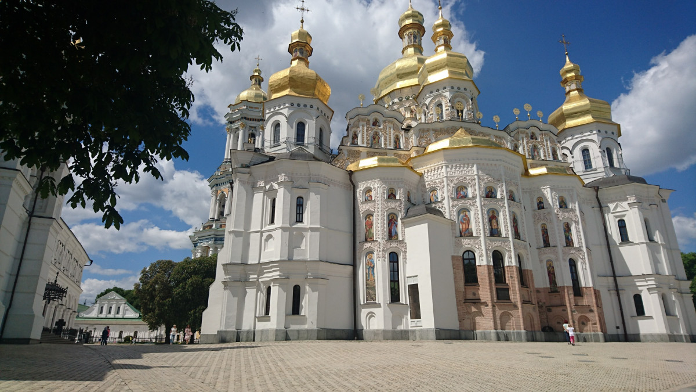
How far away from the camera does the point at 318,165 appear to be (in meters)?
24.5

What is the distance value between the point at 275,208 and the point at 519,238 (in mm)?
13500

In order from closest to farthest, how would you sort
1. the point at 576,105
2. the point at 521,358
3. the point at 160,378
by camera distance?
the point at 160,378 < the point at 521,358 < the point at 576,105

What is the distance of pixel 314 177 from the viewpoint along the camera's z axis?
80.7ft

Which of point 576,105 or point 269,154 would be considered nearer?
point 269,154

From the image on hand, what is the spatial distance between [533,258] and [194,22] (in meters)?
23.7

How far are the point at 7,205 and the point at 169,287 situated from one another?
20573 millimetres

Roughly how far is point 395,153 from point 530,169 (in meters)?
8.65

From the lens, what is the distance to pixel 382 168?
2484 cm

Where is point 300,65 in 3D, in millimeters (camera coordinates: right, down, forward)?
(-3345, -9082, 30781)

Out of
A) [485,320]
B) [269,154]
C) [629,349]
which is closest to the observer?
[629,349]

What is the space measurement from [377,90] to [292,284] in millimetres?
24354

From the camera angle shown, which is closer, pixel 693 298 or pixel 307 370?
pixel 307 370

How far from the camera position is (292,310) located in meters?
22.1

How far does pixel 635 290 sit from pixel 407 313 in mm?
16179

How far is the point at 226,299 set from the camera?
2272 centimetres

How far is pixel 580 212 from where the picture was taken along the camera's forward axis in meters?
26.4

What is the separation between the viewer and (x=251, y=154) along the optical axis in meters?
26.1

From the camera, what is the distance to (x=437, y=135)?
29.6 m

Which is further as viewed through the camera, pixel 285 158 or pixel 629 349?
pixel 285 158

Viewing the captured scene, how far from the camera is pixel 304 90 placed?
98.3 ft

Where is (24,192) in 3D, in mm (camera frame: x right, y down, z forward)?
(-12058, -130, 16391)

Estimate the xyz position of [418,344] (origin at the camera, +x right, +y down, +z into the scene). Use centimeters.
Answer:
(276, 580, 1727)
